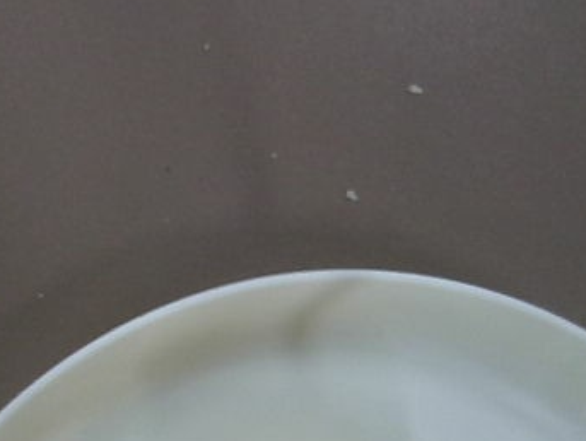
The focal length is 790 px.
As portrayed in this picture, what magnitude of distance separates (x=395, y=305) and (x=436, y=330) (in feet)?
0.034

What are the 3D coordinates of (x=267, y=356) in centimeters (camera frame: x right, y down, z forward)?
(-0.5, 2.7, 15.9)

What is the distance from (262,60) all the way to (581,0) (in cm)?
7.5

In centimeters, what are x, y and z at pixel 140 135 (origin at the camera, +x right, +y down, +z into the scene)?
(-3.3, -1.8, 17.0)

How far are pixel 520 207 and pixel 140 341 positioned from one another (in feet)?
0.290

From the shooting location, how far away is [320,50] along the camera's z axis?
178 millimetres

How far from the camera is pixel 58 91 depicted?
0.169 meters

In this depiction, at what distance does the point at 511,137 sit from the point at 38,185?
104 millimetres

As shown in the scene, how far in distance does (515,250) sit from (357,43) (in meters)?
0.057

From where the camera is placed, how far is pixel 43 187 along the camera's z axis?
16.6 cm

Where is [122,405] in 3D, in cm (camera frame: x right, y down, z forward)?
(-3.3, 3.6, 15.2)

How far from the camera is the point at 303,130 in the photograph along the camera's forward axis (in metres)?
0.175

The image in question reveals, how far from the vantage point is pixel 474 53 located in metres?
0.183

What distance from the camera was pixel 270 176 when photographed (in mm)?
173

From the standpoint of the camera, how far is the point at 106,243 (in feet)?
0.544

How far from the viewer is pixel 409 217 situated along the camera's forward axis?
176 mm

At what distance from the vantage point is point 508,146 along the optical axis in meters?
0.181

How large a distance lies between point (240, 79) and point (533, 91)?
0.216ft
